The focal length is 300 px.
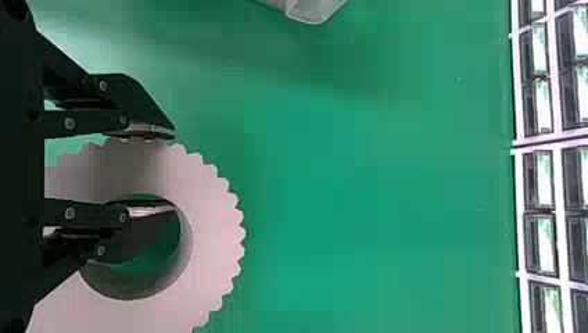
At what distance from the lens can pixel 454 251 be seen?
338mm

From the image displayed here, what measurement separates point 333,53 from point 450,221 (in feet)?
0.745

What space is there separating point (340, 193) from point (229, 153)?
10.9 centimetres

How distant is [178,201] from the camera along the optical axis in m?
0.154

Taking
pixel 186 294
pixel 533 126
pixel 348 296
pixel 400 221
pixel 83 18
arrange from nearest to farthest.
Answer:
1. pixel 186 294
2. pixel 83 18
3. pixel 348 296
4. pixel 400 221
5. pixel 533 126

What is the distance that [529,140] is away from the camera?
388 mm

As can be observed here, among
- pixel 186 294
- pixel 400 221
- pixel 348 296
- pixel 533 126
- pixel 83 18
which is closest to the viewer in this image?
pixel 186 294

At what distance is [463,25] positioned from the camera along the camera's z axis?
1.272 feet

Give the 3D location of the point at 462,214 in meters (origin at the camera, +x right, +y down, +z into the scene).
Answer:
(0.196, 0.053, 0.350)

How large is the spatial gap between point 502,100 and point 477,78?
0.182ft

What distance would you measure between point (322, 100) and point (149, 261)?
196mm

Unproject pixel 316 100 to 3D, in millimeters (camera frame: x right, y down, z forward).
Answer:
(20, -64, 280)

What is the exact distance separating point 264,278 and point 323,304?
6.2 centimetres

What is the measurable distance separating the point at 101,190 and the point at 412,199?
281mm

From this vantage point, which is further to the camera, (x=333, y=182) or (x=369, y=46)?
(x=369, y=46)

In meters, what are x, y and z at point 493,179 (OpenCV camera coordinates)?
(0.254, 0.013, 0.381)

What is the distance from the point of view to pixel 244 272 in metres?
0.235

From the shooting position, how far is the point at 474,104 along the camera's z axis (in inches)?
15.01

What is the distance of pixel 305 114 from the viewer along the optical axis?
0.896 ft

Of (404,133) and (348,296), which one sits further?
(404,133)

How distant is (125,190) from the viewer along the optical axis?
0.477 ft

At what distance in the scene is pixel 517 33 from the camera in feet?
1.370

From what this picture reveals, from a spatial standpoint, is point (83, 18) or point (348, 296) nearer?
point (83, 18)
